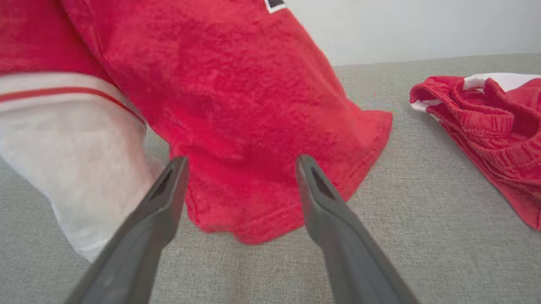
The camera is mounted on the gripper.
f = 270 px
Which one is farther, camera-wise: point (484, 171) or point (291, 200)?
point (484, 171)
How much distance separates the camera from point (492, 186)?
approx. 0.208 meters
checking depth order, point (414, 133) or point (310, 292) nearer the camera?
point (310, 292)
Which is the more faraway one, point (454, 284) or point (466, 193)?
point (466, 193)
